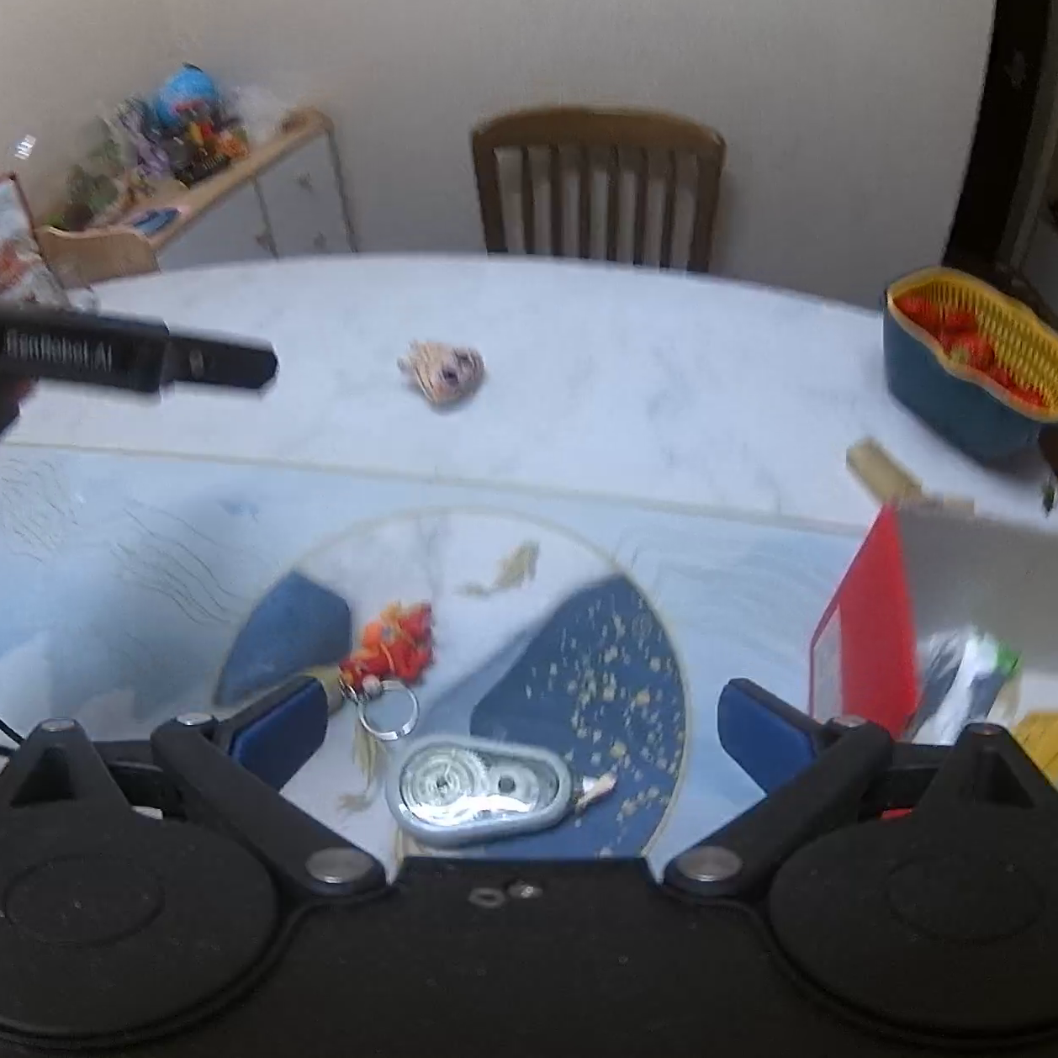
If you pull the red-and-white box at column 869, row 638 toward the centre of the photo, on which side of it are you, left or right?
Answer:
Left
To tow the red-and-white box at column 869, row 638 toward the nearer side edge of the picture, do you pull it left?
Answer:
No
Would the left arm have the shorter reach to the cluttered sideboard at column 204, row 176, if arms stood at the photo's left and right edges?
Answer:
Yes
